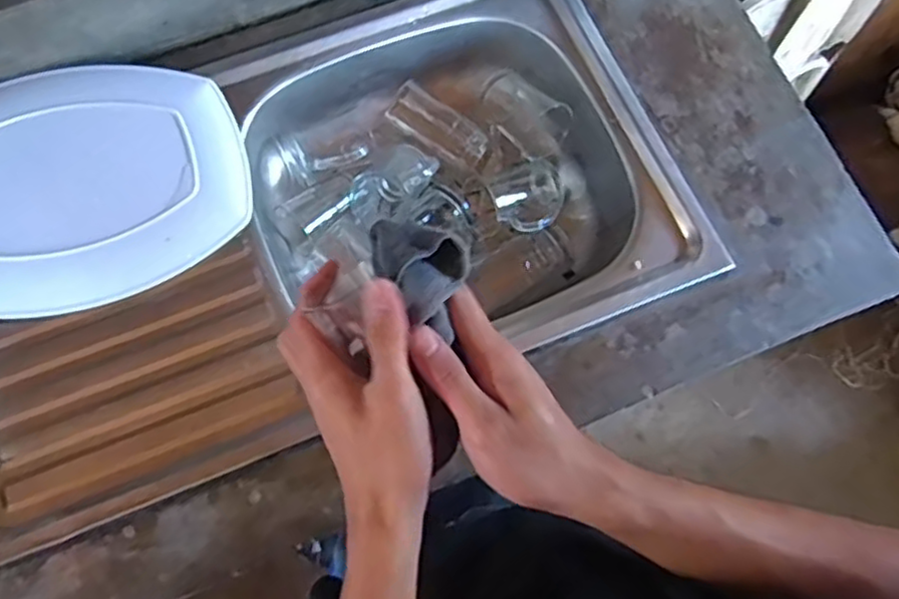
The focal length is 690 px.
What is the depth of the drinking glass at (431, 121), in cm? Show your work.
Edges: (396, 96), (486, 158)
Real size ≈ 12.8 cm
Size in pixels = √((486 - 396)² + (158 - 96)²) = 109 px
Depth = focal length · real size / size in pixels = 690 · 12.8 / 109 = 81.0 cm
